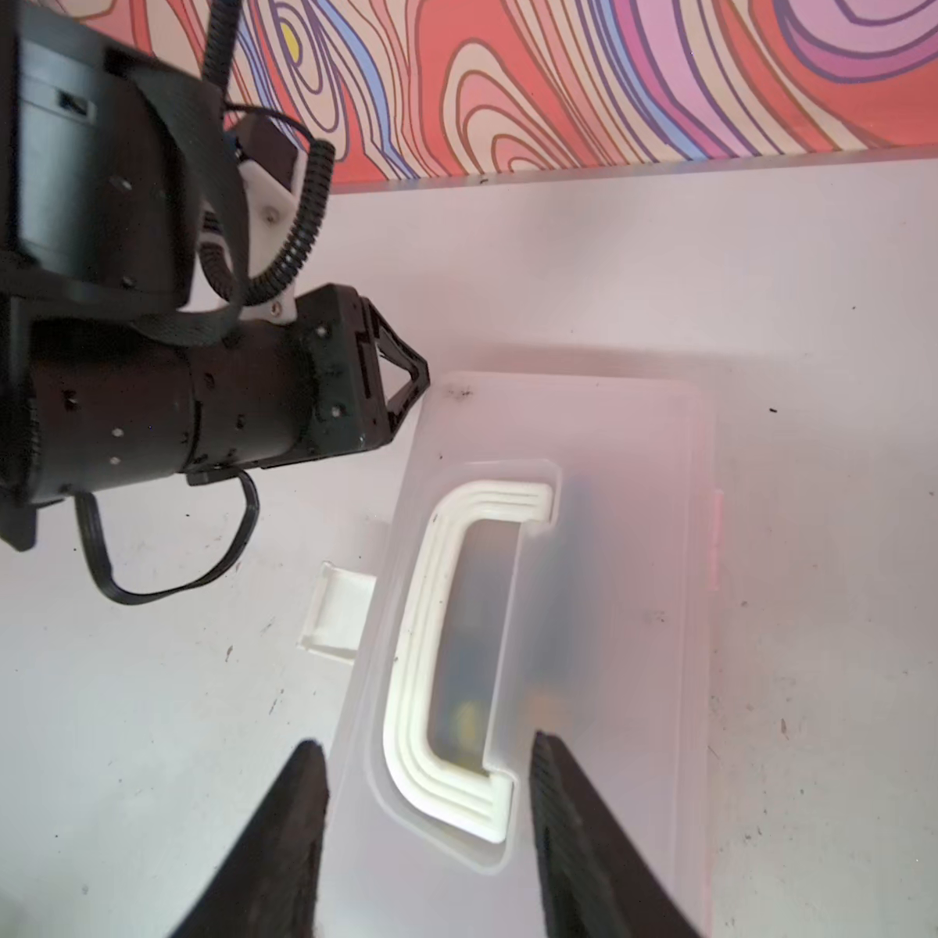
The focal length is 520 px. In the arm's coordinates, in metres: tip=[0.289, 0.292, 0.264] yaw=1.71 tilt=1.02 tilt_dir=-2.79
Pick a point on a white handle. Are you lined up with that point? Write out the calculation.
White handle: pixel (461, 796)
Spot straight below the gripper: (551, 778)
Offset right in the picture ≈ -0.024 m
Offset up in the picture ≈ -0.006 m
Picture right, in the arm's axes = (cos(yaw), sin(yaw)) = (cos(1.71), sin(1.71)) = (-0.139, 0.990)
Picture up, in the arm's axes = (-sin(yaw), cos(yaw)) = (-0.990, -0.139)
Move = offset right × picture right + offset up × picture up = -0.024 × (-0.139, 0.990) + (-0.006) × (-0.990, -0.139) = (0.009, -0.023) m
Goal = tip + move = (0.289, 0.292) + (0.009, -0.023) = (0.298, 0.269) m
Distance to move = √(0.009² + (-0.023)²) = 0.025 m
Lined up (within 0.02 m)? 0.025 ≥ 0.02, so no
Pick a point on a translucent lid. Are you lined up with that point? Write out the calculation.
Translucent lid: pixel (566, 646)
Spot straight below the gripper: (551, 778)
Offset right in the picture ≈ 0.023 m
Offset up in the picture ≈ 0.043 m
Picture right, in the arm's axes = (cos(yaw), sin(yaw)) = (cos(1.71), sin(1.71)) = (-0.139, 0.990)
Picture up, in the arm's axes = (-sin(yaw), cos(yaw)) = (-0.990, -0.139)
Move = offset right × picture right + offset up × picture up = 0.023 × (-0.139, 0.990) + 0.043 × (-0.990, -0.139) = (-0.046, 0.017) m
Goal = tip + move = (0.289, 0.292) + (-0.046, 0.017) = (0.243, 0.309) m
Distance to move = √((-0.046)² + 0.017²) = 0.049 m
Lined up (within 0.02 m)? 0.049 ≥ 0.02, so no
